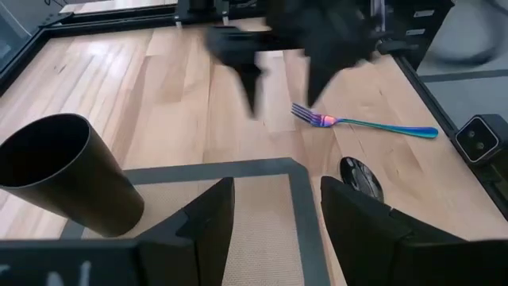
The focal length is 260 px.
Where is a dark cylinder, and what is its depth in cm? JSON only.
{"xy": [60, 171], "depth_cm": 19.0}
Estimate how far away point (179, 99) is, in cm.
43.2
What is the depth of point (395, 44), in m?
0.48
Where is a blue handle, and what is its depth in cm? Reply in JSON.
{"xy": [425, 132], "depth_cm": 35.4}
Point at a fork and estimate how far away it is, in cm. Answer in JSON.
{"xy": [320, 120], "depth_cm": 37.9}
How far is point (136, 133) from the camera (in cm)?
39.1
